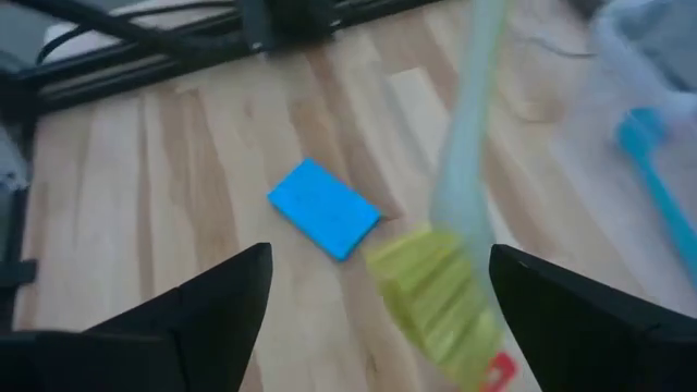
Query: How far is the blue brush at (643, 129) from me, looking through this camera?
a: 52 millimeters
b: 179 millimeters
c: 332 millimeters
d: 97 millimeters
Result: c: 332 millimeters
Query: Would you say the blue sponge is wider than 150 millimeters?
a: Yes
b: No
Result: b: No
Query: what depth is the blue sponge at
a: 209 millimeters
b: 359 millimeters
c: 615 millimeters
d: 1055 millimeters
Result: b: 359 millimeters
